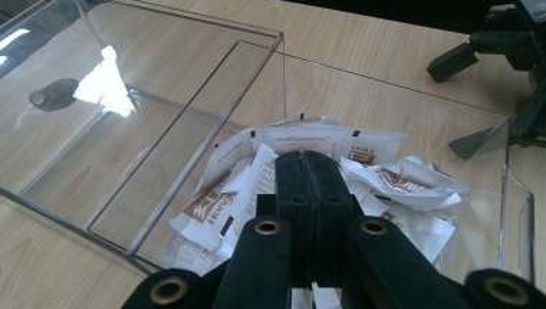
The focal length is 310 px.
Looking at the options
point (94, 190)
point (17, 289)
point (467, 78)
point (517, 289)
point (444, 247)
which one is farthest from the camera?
point (467, 78)

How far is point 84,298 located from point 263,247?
0.699 feet

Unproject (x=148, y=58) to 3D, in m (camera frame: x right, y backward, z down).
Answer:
(-0.109, -0.272, -0.085)

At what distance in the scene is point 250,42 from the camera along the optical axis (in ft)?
0.650

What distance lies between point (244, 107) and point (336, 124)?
6.3 cm

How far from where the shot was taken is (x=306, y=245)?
0.081 metres

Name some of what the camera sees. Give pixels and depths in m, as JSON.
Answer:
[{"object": "small dark knob", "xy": [42, 97], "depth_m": 0.253}, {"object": "lid", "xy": [88, 109], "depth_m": 0.304}, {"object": "packets", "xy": [367, 150], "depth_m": 0.206}]

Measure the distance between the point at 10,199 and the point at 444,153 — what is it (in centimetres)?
27.1

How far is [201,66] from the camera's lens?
0.251 metres

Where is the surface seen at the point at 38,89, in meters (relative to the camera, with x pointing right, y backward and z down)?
(-0.188, -0.245, -0.052)

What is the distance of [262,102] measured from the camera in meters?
0.219

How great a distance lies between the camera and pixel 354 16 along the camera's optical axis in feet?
1.277

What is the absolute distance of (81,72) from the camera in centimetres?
27.4

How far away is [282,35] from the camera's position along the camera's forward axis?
192mm

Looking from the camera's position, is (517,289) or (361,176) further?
(361,176)

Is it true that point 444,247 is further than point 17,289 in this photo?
No

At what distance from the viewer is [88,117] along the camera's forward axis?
306mm

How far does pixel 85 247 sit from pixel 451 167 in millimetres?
290
